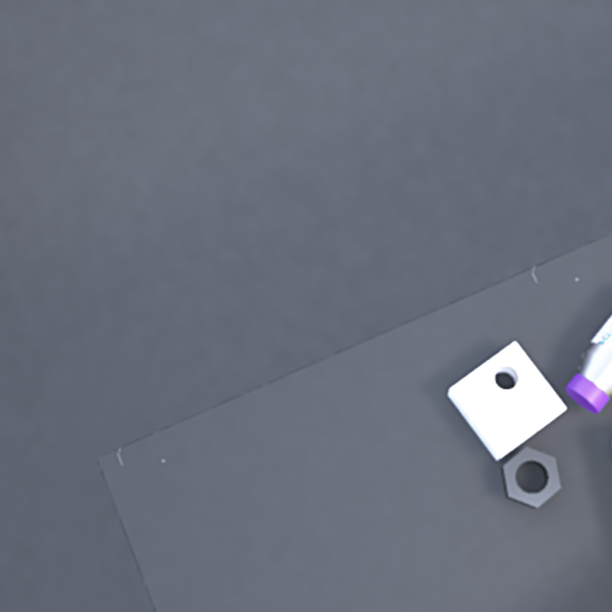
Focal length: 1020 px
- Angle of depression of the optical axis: 76 deg
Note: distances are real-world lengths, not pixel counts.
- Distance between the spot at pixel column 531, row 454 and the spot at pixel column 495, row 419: 3.7 cm
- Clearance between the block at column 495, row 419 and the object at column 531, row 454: 0.5 cm
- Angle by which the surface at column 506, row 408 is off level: 0 deg
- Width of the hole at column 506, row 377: 1.9 cm
